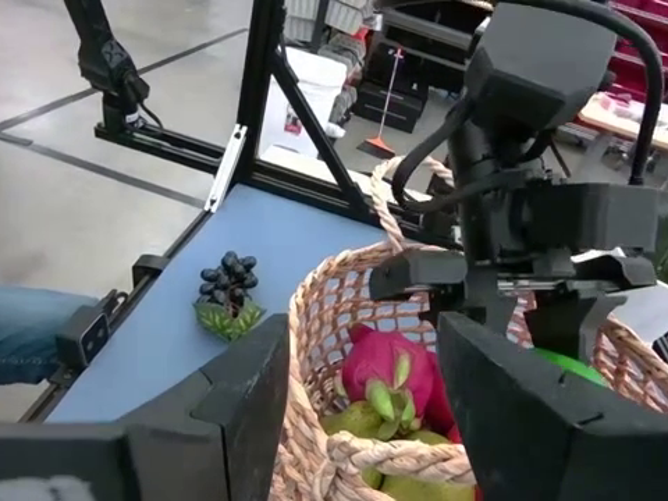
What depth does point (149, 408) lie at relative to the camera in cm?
6.2

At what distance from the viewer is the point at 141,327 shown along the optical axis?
1.615ft

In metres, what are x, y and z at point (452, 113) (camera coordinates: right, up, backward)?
(0.078, 0.090, -0.297)

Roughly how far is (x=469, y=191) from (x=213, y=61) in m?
3.69

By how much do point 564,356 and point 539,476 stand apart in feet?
0.79

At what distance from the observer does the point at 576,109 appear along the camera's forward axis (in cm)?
22.7

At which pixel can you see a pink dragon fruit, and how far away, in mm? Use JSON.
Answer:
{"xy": [390, 375], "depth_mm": 390}

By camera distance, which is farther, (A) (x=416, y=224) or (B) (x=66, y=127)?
(B) (x=66, y=127)

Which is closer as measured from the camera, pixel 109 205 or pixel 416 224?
pixel 416 224

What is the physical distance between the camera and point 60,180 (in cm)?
197.3

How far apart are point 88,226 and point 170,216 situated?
33.1 cm

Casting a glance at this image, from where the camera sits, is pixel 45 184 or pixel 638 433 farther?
pixel 45 184

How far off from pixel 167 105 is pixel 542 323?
2879 millimetres

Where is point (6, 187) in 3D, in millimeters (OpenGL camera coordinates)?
(-1388, 269, -1846)

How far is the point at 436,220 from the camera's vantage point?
0.78m

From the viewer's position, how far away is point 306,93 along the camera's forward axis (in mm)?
2319

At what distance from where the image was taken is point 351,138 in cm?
312.9

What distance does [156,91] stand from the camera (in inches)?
113.16
